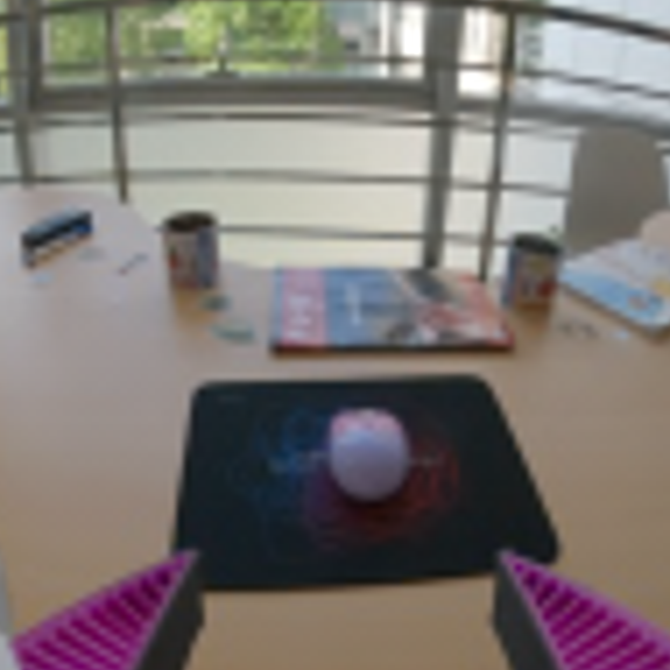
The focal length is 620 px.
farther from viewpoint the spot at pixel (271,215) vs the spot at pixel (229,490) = The spot at pixel (271,215)
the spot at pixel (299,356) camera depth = 0.672 m
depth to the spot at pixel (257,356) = 0.669 m
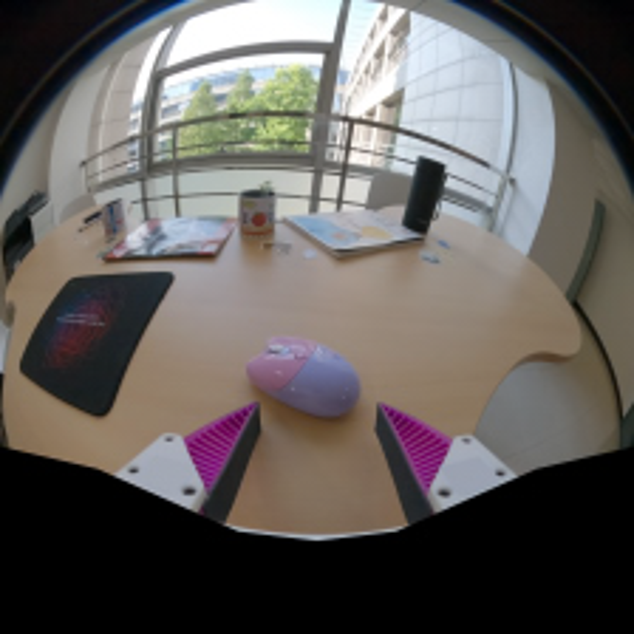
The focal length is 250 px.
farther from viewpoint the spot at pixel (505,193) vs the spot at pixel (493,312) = The spot at pixel (505,193)
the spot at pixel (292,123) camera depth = 1.328 m
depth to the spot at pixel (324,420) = 0.200 m
